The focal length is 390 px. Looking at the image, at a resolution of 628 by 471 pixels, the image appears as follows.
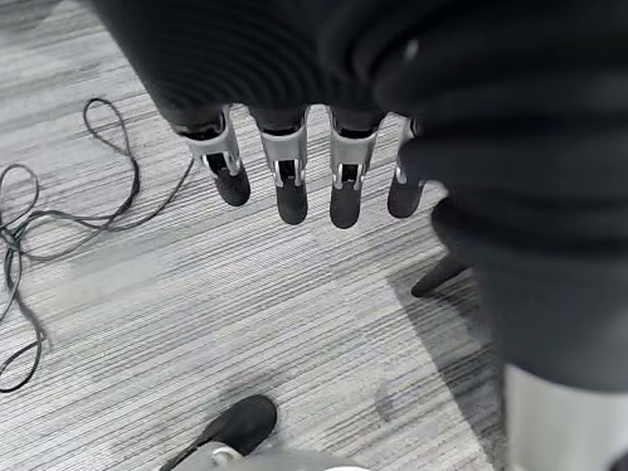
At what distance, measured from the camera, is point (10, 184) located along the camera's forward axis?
0.645 m

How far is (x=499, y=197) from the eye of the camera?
0.054m

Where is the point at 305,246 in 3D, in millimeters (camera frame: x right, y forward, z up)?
(-14, 641, -19)

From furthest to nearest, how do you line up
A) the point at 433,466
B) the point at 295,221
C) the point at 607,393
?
1. the point at 433,466
2. the point at 295,221
3. the point at 607,393

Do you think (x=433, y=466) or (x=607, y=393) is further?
(x=433, y=466)

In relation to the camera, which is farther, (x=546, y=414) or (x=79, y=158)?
(x=79, y=158)

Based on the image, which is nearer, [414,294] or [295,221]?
[295,221]

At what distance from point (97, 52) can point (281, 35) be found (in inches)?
31.94

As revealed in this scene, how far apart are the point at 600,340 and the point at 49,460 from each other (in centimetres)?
66.7

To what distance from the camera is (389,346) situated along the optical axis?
1.972 feet

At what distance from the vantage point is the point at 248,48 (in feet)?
0.243

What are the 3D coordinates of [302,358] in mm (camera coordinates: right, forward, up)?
(-17, 579, -186)

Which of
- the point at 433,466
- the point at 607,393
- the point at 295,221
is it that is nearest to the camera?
the point at 607,393

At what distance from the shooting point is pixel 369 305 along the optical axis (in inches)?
24.40

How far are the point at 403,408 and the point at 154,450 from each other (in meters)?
0.358

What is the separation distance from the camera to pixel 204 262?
0.618 m

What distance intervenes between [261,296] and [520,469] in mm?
548

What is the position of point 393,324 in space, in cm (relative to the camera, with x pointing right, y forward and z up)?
(12.7, 61.4, -14.3)

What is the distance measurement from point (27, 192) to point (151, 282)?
0.250 meters

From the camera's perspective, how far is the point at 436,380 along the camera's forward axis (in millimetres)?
592

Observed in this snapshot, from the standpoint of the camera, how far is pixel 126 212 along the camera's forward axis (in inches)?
24.98

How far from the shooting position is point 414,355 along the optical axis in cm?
60.1

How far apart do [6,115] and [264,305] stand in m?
0.531
